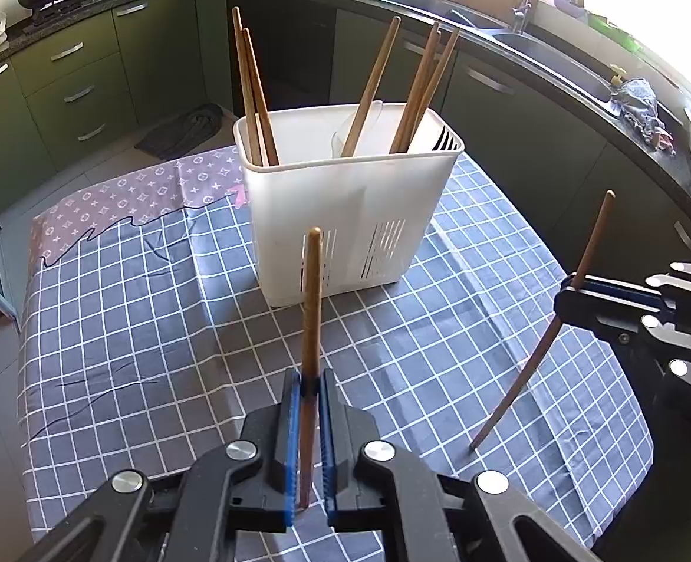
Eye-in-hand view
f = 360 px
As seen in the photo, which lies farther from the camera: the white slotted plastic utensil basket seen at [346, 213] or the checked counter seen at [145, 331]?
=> checked counter
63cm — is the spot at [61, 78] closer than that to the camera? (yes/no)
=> No.
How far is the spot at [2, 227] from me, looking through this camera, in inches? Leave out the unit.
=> 44.9
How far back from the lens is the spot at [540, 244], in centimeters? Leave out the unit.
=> 41.2
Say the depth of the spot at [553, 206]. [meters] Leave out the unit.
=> 0.781
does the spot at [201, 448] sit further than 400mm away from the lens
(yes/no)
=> No.
